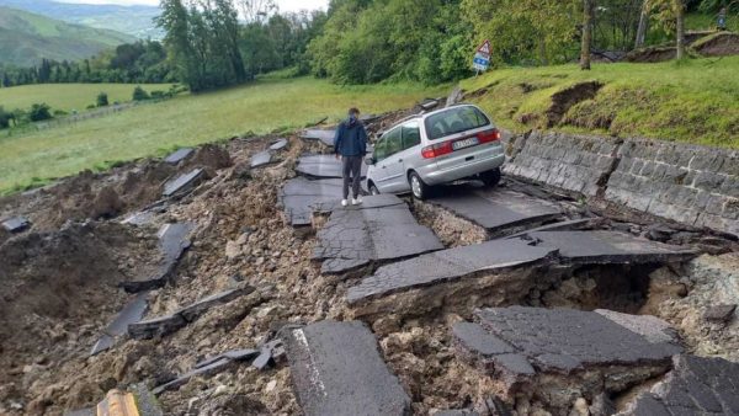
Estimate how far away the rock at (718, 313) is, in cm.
571.5
